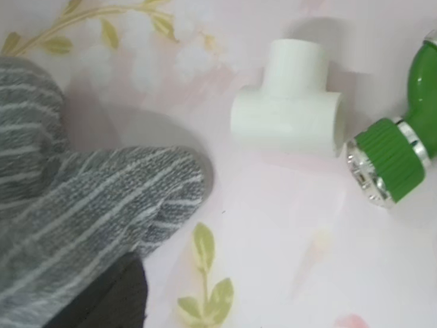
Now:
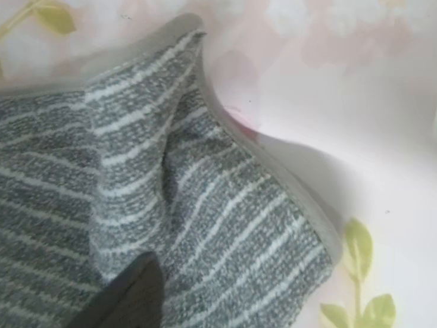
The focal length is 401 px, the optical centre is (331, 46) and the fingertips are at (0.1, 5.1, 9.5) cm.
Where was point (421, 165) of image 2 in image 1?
[247, 170]
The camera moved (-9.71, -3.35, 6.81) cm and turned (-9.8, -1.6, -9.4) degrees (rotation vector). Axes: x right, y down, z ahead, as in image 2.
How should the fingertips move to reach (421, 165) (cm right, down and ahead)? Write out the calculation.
Match in image 1: (247, 170)
Lens distortion: small
With the camera's turn undone = (247, 170) rotated by (9.8, 1.6, 9.4) degrees = (248, 84)
Parallax in x = 248 - 421 = -173 px
Pixels from centre = 248 - 331 = -83 px
Depth = (focal length · move right - pixels from centre · move ahead) / parallax = (401 · (-9.71) - (-83) · 6.81) / (-173) = (-3893.71 - (-565.23)) / (-173) = -3328.48 / (-173) = 19.2 cm
Right of the camera ≈ 4.3 cm
Down from the camera ≈ 5.4 cm
From the fingertips = (right, down, depth) - fingertips = (4.3, 5.4, 19.2) - (0.1, 5.1, 9.5) = (4.2, 0.3, 9.7) cm
Would the fingertips close on that exact spot? no
